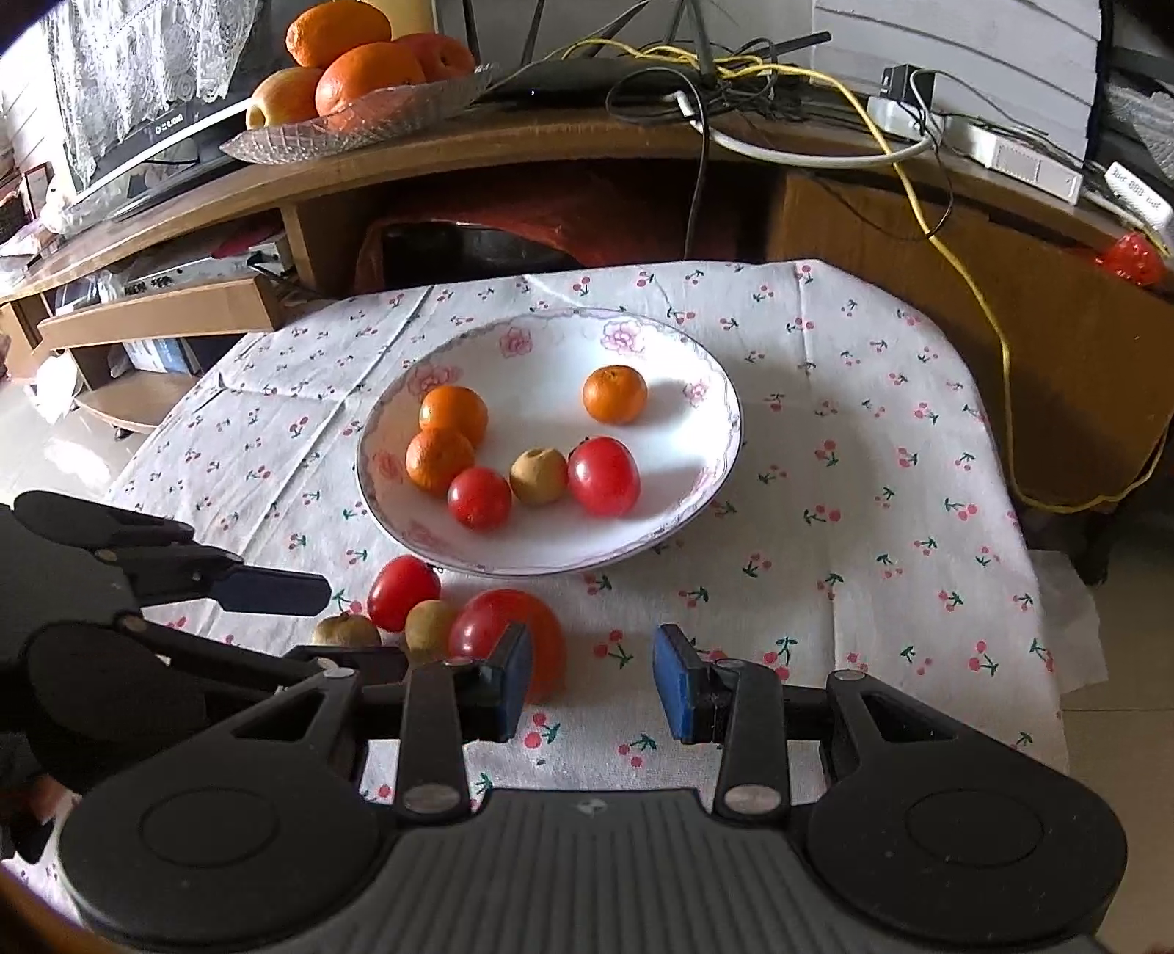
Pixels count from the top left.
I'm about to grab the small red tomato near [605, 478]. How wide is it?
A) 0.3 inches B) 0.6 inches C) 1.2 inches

C

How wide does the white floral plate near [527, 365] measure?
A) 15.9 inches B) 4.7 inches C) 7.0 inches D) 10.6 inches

C

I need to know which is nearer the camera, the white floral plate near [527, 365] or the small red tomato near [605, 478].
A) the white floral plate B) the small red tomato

B

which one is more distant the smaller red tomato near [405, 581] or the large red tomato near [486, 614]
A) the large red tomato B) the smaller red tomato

B

